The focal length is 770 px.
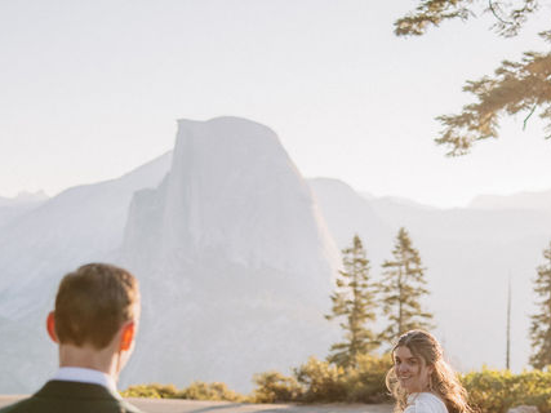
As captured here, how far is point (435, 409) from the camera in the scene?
4295 millimetres

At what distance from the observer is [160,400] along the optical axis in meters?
27.3

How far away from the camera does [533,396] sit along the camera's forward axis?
20545mm

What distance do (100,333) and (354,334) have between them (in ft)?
137

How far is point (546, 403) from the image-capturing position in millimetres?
19761

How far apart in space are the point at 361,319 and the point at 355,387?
60.4ft

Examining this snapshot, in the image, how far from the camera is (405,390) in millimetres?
4493

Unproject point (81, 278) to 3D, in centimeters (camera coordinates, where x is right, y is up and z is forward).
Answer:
(-55, -21, 226)

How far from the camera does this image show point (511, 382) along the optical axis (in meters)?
22.5

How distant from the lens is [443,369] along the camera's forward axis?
446 centimetres

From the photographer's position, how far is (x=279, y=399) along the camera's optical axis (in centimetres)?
2729

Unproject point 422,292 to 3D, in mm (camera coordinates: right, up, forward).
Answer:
(8618, -5037, 43911)

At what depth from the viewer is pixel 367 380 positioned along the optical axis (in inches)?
1004

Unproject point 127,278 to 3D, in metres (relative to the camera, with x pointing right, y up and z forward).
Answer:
(-0.43, -0.22, 2.30)

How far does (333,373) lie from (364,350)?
650 inches
